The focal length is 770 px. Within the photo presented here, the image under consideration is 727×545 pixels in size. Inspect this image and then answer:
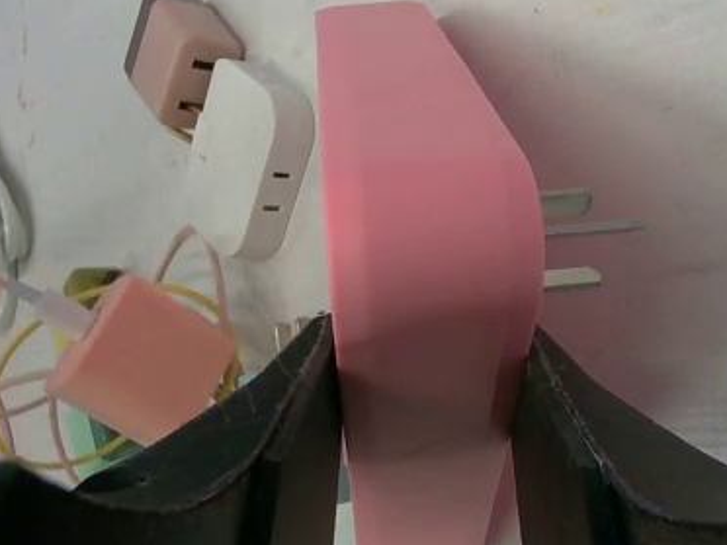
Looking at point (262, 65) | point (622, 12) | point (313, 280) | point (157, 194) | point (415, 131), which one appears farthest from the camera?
point (157, 194)

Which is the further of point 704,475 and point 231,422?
point 231,422

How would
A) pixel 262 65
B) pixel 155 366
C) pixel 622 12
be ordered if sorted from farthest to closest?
pixel 262 65, pixel 155 366, pixel 622 12

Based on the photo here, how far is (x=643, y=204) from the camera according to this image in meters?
0.169

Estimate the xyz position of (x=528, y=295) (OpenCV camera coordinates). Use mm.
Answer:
(24, 3, 110)

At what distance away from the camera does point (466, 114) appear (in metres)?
0.126

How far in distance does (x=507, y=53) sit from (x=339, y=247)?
0.377 ft

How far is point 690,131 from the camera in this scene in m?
0.159

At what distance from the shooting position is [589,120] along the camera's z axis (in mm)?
179

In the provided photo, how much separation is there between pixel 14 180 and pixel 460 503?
0.471m

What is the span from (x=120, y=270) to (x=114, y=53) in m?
0.113

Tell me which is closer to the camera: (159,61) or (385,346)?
(385,346)

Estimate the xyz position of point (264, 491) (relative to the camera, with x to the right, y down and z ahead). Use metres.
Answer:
(-0.010, 0.022, 0.080)

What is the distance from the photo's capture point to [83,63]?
43.9 cm

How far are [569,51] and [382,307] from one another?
4.18 inches

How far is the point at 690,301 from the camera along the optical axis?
16.0 centimetres

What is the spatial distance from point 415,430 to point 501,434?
16 mm

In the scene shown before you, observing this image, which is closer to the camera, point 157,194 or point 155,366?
point 155,366

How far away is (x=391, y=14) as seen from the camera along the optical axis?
7.49 inches

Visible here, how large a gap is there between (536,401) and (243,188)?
18.7cm

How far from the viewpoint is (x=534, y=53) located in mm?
192

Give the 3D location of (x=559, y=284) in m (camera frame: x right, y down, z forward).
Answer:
(0.045, 0.003, 0.172)

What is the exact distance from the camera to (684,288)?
16.1cm
